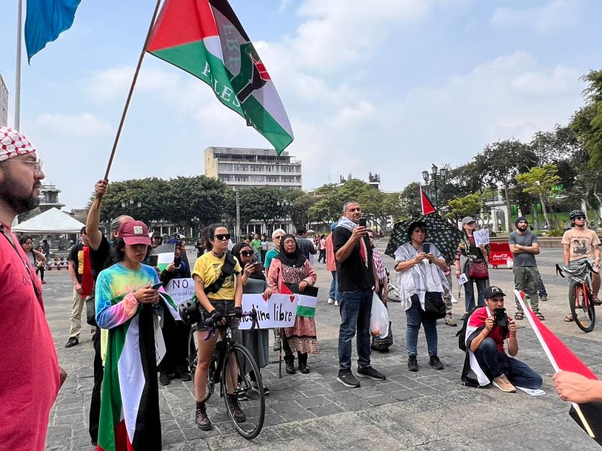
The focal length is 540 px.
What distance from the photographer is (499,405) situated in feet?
17.3

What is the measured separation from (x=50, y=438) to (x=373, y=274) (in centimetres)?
358

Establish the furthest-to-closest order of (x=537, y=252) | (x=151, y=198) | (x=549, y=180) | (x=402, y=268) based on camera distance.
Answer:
1. (x=151, y=198)
2. (x=549, y=180)
3. (x=537, y=252)
4. (x=402, y=268)

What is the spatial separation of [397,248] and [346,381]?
6.18 feet

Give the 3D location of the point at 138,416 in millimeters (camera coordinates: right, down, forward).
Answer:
(-1041, 1201, 3463)

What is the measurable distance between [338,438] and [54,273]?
2995 cm

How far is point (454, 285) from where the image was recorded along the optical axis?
14.6 meters

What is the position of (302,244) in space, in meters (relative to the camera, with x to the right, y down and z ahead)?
(0.00, 0.26, 8.34)

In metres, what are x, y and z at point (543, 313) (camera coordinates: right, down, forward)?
(4.34, 1.55, 10.09)

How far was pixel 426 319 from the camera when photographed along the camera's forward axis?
6.69m

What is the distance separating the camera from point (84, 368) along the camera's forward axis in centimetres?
734

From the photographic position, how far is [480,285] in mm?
8569

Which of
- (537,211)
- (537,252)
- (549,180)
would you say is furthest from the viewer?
(537,211)

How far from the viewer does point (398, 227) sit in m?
7.20

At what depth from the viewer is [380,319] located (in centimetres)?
727

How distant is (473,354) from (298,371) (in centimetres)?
216

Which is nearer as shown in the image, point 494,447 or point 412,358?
point 494,447

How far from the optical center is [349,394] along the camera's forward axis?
5.74 metres

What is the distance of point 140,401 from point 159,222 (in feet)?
251

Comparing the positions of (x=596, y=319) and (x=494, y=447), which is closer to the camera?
(x=494, y=447)

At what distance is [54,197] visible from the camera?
29.5 metres

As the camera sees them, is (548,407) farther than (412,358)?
No

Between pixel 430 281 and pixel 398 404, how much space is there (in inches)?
67.1
